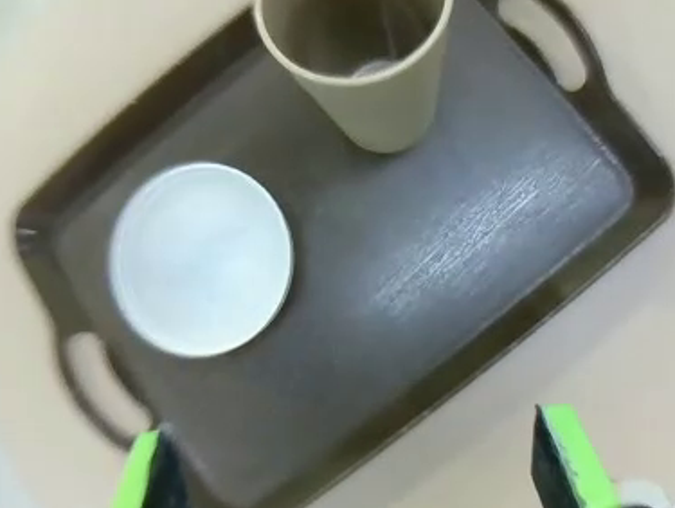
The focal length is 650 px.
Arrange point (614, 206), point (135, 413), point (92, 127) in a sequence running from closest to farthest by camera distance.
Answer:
point (614, 206)
point (135, 413)
point (92, 127)

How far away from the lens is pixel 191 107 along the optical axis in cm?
47.8

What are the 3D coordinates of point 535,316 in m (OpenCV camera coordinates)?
(0.124, 0.040, 0.398)

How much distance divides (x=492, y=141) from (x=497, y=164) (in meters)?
0.017

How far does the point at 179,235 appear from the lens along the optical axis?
454 mm

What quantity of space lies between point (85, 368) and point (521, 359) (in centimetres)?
31.0

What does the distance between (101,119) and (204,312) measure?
0.607 feet

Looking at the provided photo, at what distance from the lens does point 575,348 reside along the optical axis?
38.7 centimetres

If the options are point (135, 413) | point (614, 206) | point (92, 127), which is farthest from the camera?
point (92, 127)

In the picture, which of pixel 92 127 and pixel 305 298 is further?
pixel 92 127

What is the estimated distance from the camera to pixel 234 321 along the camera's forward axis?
1.430 ft

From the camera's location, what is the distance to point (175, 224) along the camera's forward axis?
455 millimetres

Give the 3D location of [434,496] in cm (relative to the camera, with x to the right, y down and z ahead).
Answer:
(5.9, 15.3, 39.1)

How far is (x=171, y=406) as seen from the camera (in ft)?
1.455

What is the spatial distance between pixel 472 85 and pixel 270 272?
7.38 inches

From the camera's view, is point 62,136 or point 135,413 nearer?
point 135,413

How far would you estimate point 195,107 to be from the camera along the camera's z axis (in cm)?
47.7

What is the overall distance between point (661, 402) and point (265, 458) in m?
0.261

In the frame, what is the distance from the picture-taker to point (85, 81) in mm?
510

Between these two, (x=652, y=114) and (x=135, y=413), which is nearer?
(x=652, y=114)

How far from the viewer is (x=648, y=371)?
37.6 cm

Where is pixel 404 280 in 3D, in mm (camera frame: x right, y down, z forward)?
(43, 17, 420)

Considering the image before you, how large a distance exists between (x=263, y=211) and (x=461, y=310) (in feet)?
0.489
